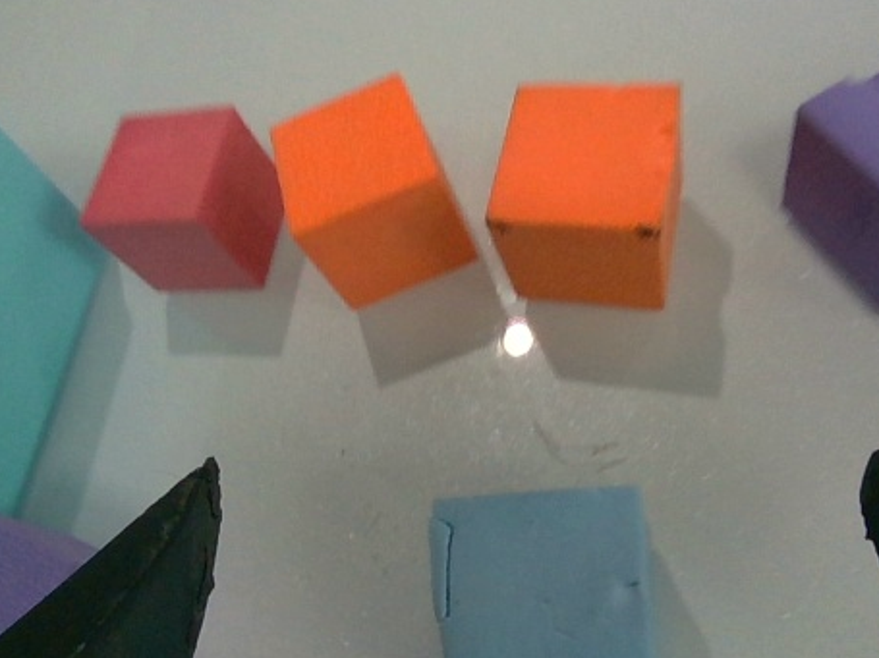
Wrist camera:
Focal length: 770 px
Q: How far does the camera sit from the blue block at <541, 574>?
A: It's about 205 mm away.
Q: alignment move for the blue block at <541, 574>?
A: Approximately 18 mm to the right and 95 mm down.
